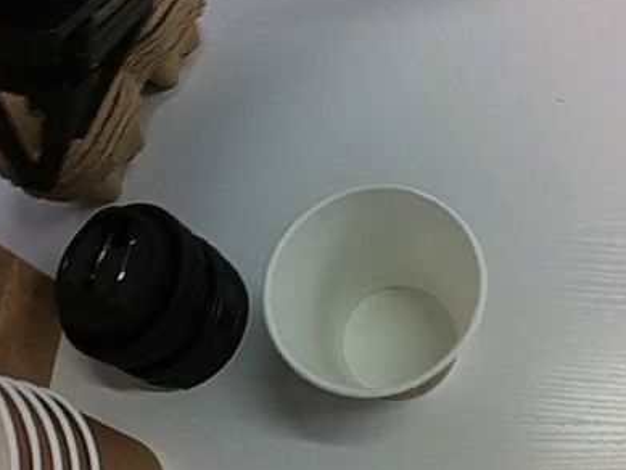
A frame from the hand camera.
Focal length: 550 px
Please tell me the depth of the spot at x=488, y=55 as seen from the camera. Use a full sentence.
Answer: From the viewpoint of this photo, the spot at x=488, y=55 is 0.360 m away.
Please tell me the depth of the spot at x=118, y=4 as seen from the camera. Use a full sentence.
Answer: From the viewpoint of this photo, the spot at x=118, y=4 is 0.181 m away.
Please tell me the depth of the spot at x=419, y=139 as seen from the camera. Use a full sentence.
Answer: From the viewpoint of this photo, the spot at x=419, y=139 is 0.343 m away.
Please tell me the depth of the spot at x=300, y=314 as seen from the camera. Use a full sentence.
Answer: From the viewpoint of this photo, the spot at x=300, y=314 is 0.245 m away.
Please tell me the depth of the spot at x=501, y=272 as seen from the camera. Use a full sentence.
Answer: From the viewpoint of this photo, the spot at x=501, y=272 is 0.289 m away.
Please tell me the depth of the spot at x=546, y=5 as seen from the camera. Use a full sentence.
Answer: From the viewpoint of this photo, the spot at x=546, y=5 is 0.369 m away.
